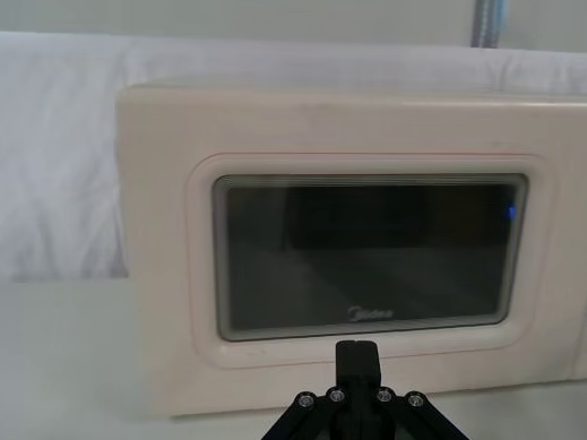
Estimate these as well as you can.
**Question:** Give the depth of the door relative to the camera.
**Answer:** 32.4 centimeters

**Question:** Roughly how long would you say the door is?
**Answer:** 22.7 centimeters

